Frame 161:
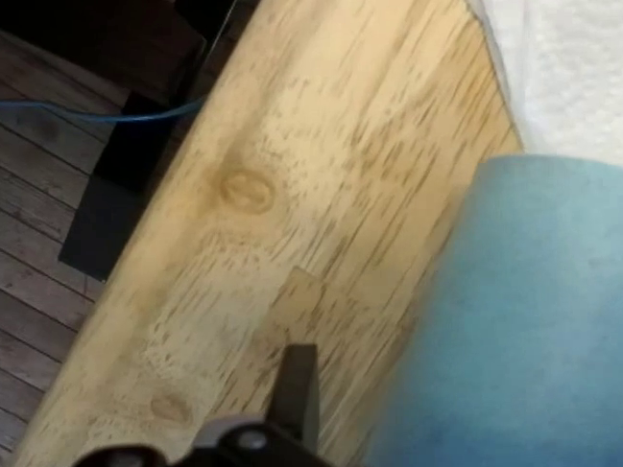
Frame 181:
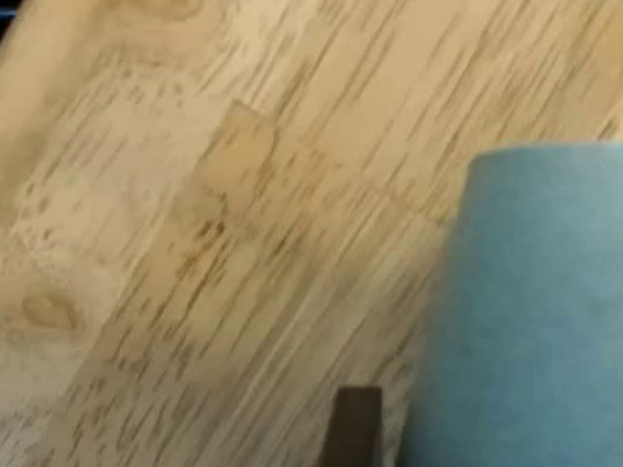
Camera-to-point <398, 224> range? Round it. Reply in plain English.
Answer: It's about 20 cm away.
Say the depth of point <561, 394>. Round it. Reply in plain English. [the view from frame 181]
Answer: I'd say 13 cm.
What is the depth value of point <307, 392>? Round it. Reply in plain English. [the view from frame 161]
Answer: It's roughly 13 cm from the lens.
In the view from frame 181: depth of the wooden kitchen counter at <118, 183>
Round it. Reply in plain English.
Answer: 20 cm or so.
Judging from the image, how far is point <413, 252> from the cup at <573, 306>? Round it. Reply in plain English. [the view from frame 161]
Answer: I'd say 6 cm.
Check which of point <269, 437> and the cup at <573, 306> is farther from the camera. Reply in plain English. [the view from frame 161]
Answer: It's the cup at <573, 306>.
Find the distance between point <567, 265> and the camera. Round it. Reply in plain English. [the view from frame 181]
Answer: Roughly 13 cm.
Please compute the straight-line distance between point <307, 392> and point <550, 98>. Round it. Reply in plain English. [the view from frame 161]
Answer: Somewhere around 11 cm.
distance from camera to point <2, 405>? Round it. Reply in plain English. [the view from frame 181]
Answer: The depth is 21 cm.
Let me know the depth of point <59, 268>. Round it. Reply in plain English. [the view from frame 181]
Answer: 20 cm or so.
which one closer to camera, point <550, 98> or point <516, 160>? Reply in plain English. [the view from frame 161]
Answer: Closer: point <516, 160>
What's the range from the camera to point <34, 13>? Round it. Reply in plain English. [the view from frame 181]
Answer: 20 cm or so.
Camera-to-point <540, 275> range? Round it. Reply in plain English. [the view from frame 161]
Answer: Estimated at 15 cm.
